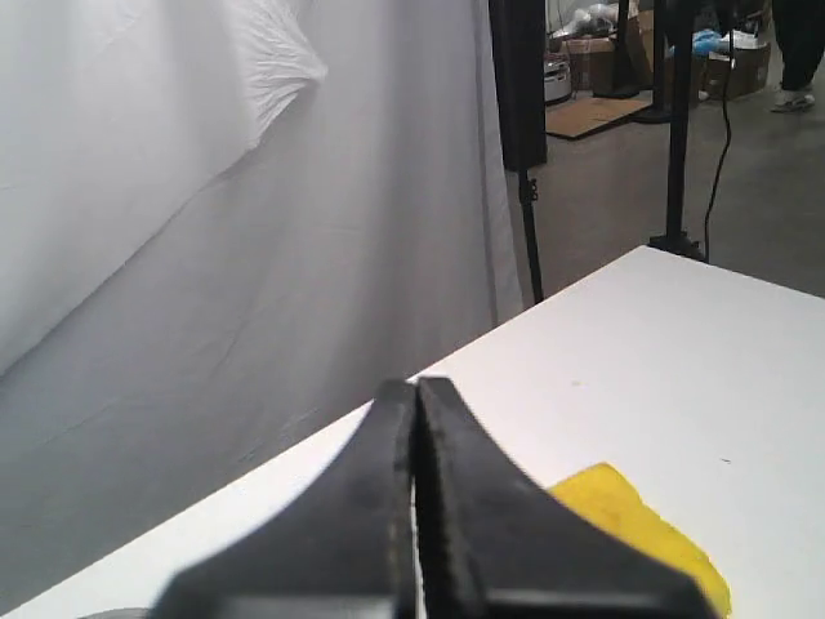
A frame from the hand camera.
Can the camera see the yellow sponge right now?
yes
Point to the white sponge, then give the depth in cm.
I don't see a white sponge.
